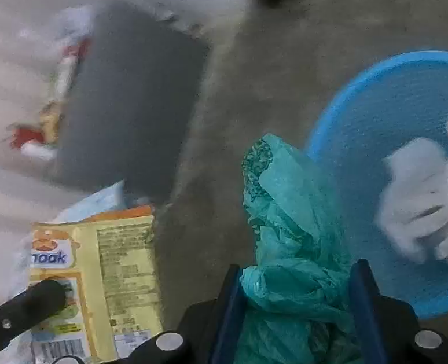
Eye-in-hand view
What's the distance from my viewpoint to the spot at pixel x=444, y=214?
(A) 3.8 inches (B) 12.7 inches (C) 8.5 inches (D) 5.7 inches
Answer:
B
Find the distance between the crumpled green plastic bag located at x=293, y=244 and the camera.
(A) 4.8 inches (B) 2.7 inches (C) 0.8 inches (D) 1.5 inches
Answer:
A
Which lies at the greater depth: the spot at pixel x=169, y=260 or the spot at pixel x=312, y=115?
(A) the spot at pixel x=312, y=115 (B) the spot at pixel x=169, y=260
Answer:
B
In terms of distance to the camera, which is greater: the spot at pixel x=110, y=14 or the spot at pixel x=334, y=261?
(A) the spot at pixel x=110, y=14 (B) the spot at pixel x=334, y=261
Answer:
A
